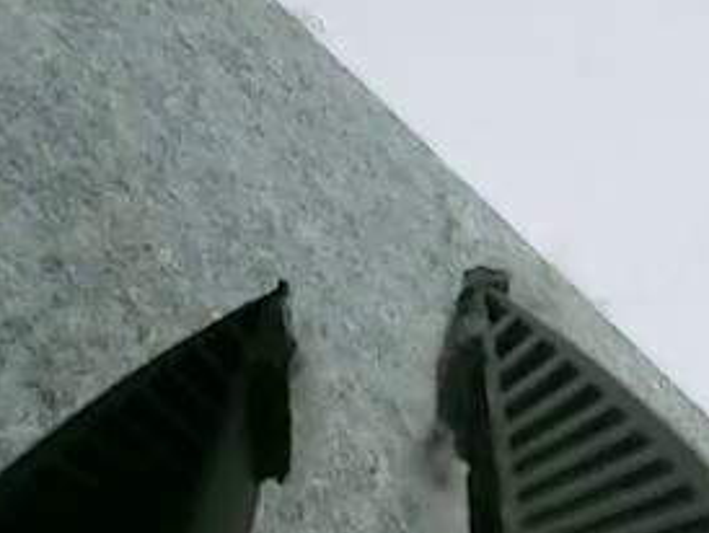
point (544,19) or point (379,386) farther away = point (544,19)
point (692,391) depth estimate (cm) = 54.4
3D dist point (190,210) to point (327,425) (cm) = 7.2
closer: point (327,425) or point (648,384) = point (327,425)
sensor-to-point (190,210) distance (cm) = 33.3
